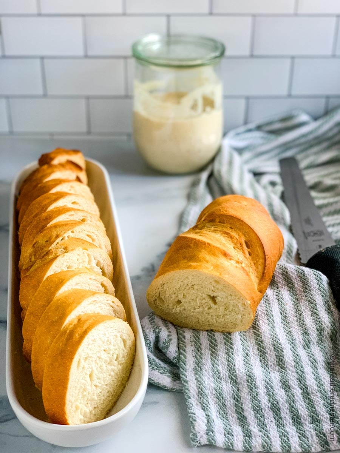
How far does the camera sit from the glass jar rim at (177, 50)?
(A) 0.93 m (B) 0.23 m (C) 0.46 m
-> A
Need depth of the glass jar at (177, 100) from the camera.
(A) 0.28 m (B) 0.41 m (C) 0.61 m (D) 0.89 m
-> D
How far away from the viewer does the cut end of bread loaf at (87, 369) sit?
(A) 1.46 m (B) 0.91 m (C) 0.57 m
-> C
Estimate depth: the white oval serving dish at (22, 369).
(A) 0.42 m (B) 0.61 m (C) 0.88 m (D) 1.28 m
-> B
